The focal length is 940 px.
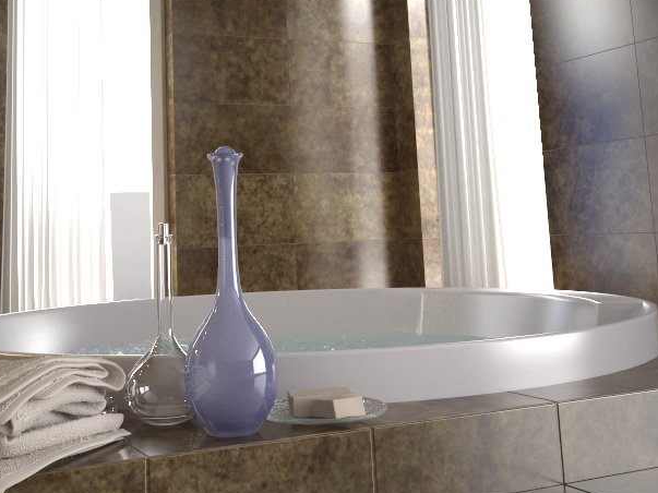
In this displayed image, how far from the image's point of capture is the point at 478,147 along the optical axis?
4460 mm

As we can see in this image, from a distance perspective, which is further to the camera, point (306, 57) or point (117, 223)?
point (117, 223)

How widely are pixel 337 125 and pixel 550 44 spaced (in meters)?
1.38

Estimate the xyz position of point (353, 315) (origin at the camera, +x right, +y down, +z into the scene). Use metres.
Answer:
(0.08, 0.22, 3.26)

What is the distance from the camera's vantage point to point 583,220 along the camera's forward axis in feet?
12.9

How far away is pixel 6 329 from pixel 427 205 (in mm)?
2783

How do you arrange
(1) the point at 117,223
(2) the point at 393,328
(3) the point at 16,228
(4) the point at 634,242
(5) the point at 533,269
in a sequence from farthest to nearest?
(1) the point at 117,223, (5) the point at 533,269, (3) the point at 16,228, (4) the point at 634,242, (2) the point at 393,328

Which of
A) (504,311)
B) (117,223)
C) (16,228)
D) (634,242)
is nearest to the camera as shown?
(504,311)

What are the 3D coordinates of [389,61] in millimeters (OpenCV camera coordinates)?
(337, -1021, 5170)

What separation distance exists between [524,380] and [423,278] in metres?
3.32

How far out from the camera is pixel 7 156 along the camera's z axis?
4209 millimetres

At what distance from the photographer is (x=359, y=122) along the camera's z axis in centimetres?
508

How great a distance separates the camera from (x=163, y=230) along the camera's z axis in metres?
1.51

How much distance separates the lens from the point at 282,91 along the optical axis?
16.0 ft

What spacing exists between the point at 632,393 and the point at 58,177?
325 centimetres

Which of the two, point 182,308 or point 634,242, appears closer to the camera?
point 182,308

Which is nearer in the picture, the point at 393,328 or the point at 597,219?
the point at 393,328

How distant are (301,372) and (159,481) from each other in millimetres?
370

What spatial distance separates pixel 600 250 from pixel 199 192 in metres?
1.92

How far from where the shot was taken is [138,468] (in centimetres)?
128

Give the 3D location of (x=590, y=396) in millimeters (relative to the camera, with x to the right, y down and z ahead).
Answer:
(422, 235, 1622)

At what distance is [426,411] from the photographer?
1.54 meters

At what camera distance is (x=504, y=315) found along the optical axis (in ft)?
9.57
